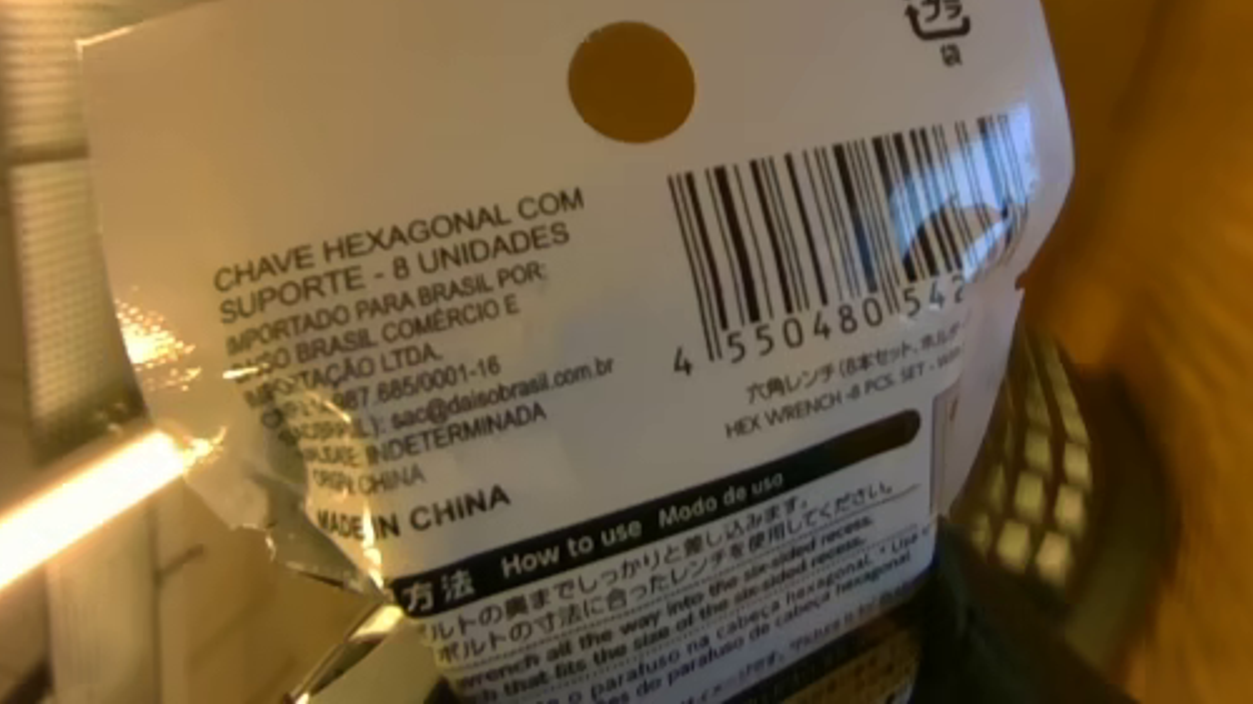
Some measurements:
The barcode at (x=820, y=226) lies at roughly 0.07 meters from the camera.
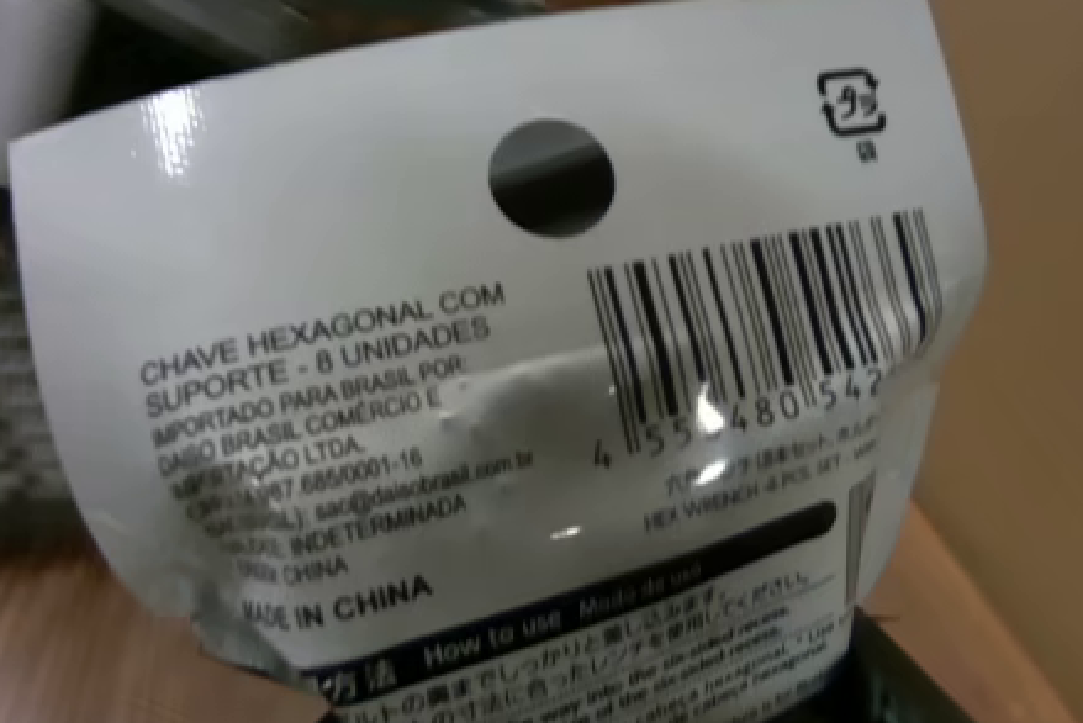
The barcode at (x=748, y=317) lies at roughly 0.07 meters from the camera.
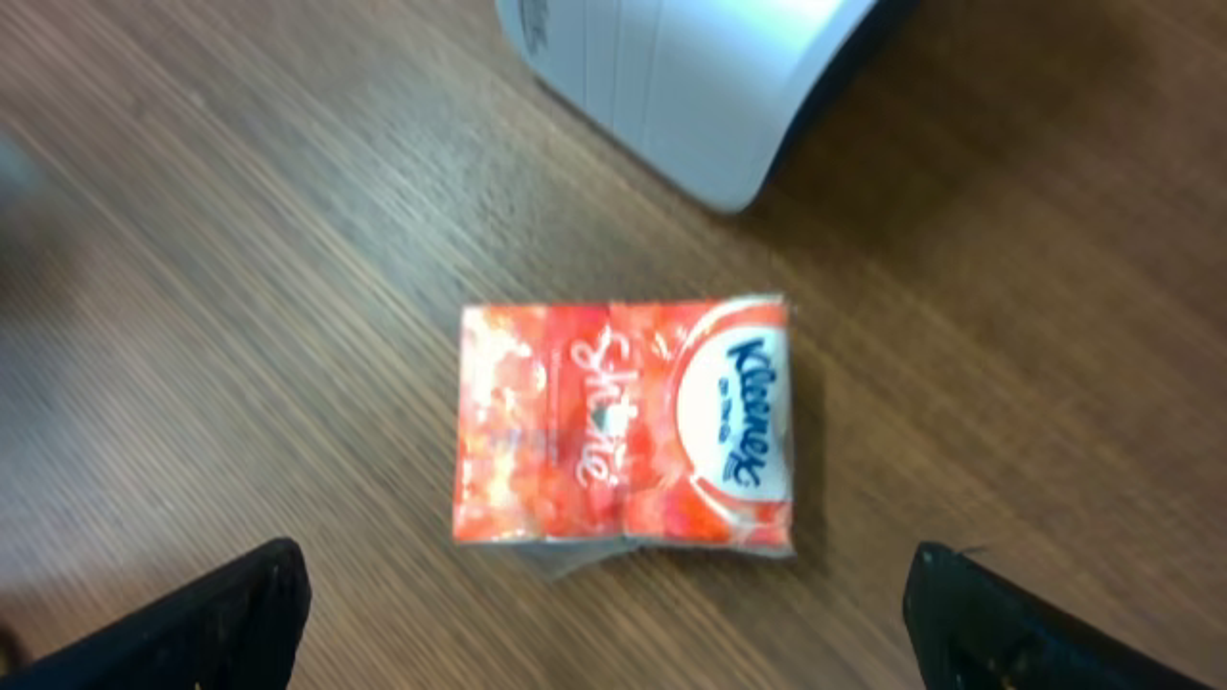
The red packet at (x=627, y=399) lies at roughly 0.13 meters from the camera.
